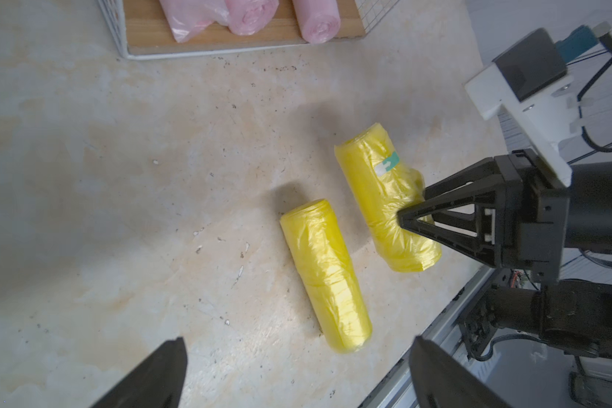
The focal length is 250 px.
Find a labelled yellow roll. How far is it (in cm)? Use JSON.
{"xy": [380, 195], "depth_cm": 22.5}
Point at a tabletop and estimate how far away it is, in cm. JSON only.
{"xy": [83, 165], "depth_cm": 17.9}
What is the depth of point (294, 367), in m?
0.244
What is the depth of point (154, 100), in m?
0.207
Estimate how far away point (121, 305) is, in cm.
18.1
